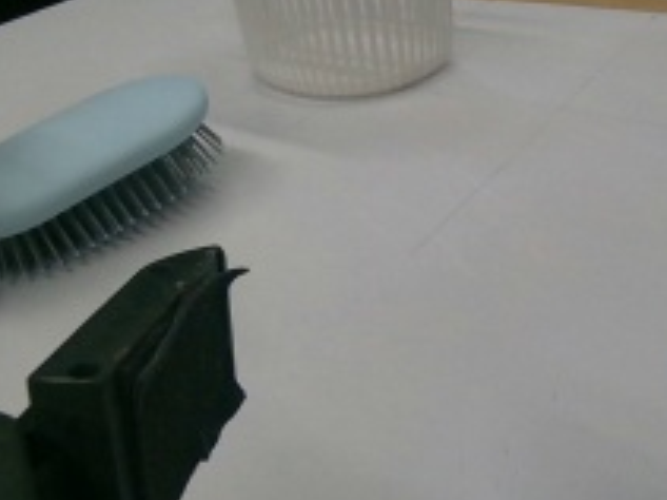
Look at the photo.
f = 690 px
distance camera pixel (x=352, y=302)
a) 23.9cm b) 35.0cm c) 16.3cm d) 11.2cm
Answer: a) 23.9cm
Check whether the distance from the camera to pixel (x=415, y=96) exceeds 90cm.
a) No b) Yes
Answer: a) No
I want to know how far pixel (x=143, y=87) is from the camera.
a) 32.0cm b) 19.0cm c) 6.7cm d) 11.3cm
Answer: a) 32.0cm
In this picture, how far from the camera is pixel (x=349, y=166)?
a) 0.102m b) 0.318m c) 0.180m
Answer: b) 0.318m
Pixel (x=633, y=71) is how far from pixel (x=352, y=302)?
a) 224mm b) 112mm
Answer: a) 224mm
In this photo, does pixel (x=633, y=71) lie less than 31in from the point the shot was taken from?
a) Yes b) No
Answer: a) Yes
